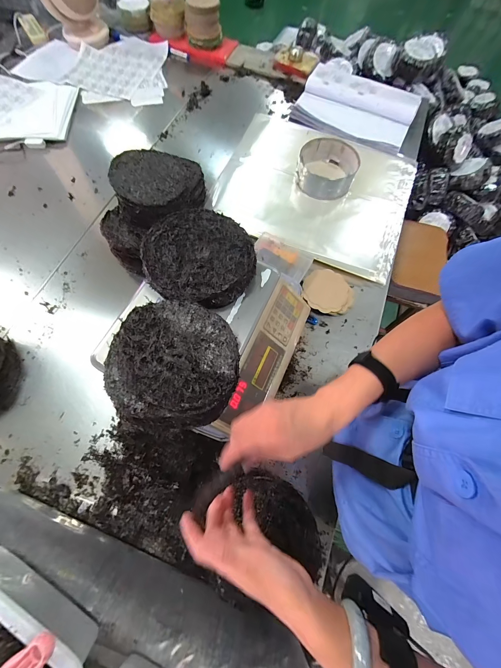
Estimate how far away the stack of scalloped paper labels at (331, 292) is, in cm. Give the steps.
Opposite edges: (302, 292), (353, 292)
Actual size ~ 15.7 cm
Size in pixels = 353 - 302 = 51 px
Focal length ~ 270 px
Distance from the camera = focal length * actual size / size in pixels = 270 * 15.7 / 51 = 83.1 cm
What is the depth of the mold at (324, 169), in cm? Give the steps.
Opposite edges: (296, 169), (359, 169)
Actual size ~ 22.4 cm
Size in pixels = 359 - 296 = 63 px
Distance from the camera = focal length * actual size / size in pixels = 270 * 22.4 / 63 = 96.0 cm
